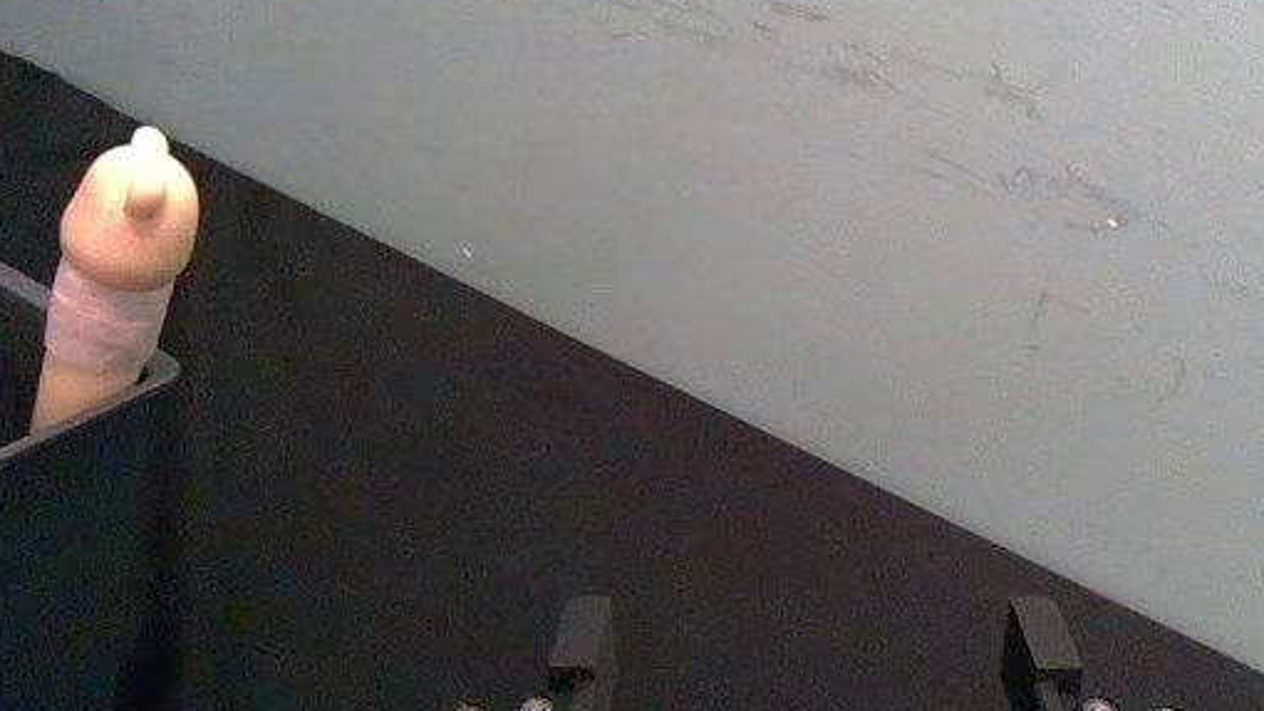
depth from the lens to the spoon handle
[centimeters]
The depth at the spoon handle is 14.6 centimetres.
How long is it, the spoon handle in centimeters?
Measured end to end, the spoon handle is approximately 4.6 centimetres.
